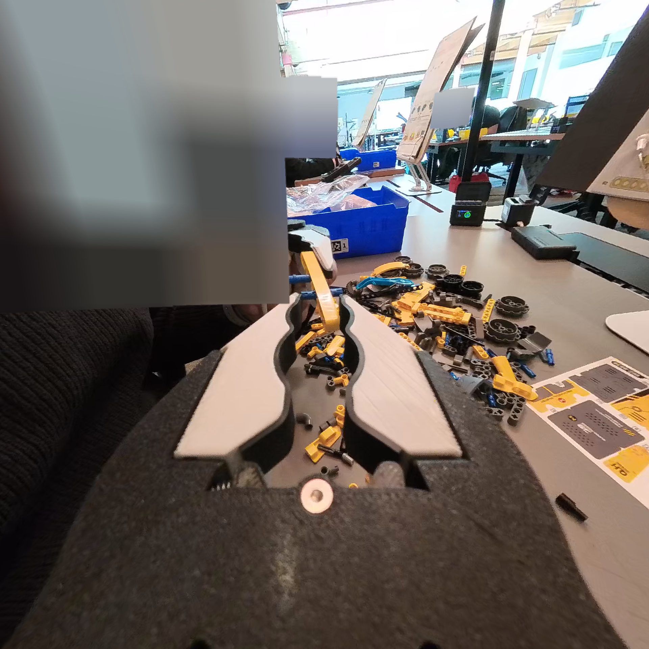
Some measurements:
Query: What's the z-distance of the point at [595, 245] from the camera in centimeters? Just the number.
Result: 51.0
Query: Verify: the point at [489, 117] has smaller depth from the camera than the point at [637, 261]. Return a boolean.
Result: False
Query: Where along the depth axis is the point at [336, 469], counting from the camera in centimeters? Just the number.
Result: 21.9
